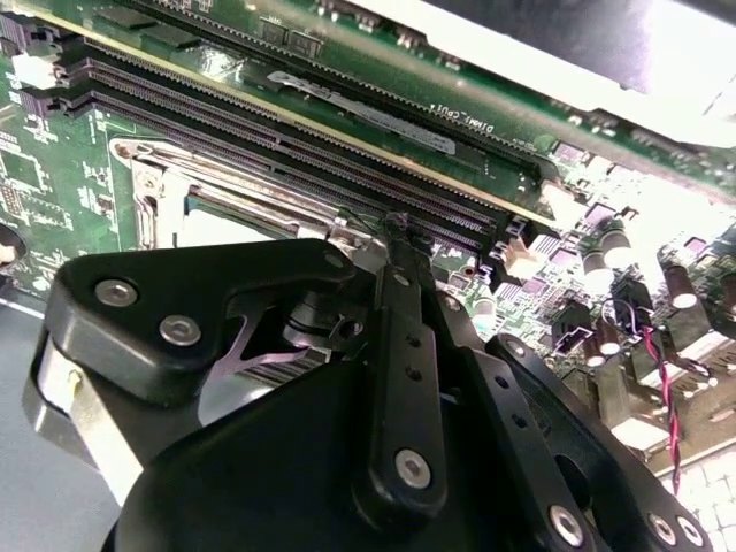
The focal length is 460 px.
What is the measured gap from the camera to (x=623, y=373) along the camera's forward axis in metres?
0.161

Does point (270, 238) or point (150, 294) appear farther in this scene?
point (270, 238)

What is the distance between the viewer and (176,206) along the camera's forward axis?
0.160 meters

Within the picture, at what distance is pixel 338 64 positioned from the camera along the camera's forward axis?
121mm

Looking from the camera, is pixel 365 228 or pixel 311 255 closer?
pixel 311 255

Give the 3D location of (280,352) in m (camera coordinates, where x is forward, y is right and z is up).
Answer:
(0.110, -0.021, -0.019)

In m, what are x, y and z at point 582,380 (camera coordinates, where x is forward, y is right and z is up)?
(0.177, 0.084, -0.041)

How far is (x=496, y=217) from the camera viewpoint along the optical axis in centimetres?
13.8

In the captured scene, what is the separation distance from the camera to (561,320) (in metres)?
0.162

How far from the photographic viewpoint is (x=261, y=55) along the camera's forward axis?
12.0 cm

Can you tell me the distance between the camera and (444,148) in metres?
0.109

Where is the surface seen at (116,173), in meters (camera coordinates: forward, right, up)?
(0.165, -0.091, 0.037)

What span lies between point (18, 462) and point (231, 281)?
0.578 feet

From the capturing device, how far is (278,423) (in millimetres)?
68

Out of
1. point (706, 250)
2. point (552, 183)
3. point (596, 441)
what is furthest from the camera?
point (706, 250)

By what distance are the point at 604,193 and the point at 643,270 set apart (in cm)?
3.3

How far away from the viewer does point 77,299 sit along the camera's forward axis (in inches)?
2.65

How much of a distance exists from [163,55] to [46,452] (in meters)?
0.184

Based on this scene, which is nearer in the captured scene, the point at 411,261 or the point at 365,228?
the point at 411,261

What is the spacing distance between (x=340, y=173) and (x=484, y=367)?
77mm

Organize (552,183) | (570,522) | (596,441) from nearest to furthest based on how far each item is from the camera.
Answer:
(570,522) → (596,441) → (552,183)

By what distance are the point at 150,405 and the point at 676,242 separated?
0.144 metres
